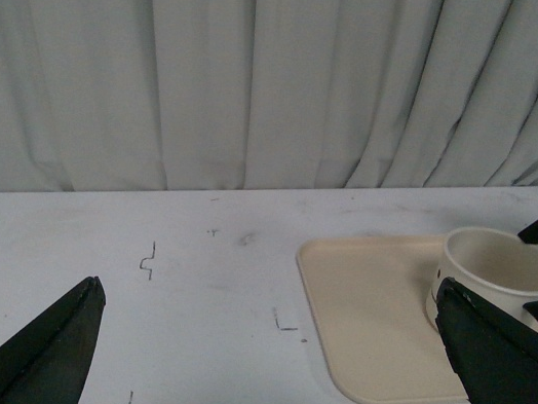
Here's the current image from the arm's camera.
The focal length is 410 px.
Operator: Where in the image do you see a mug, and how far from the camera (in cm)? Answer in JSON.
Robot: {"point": [496, 266], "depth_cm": 39.8}
